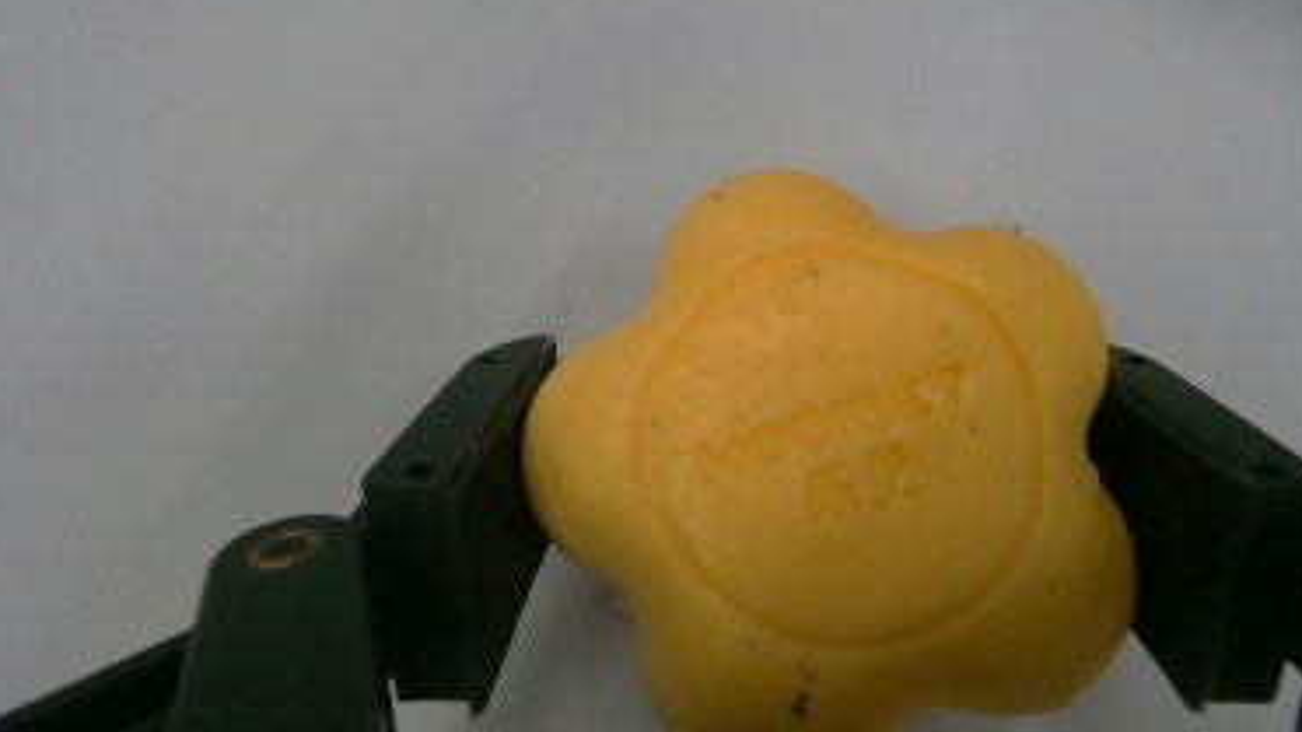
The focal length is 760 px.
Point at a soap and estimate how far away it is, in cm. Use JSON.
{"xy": [810, 474], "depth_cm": 6.7}
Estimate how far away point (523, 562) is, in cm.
8.2
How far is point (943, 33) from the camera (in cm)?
13.4
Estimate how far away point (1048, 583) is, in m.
0.067
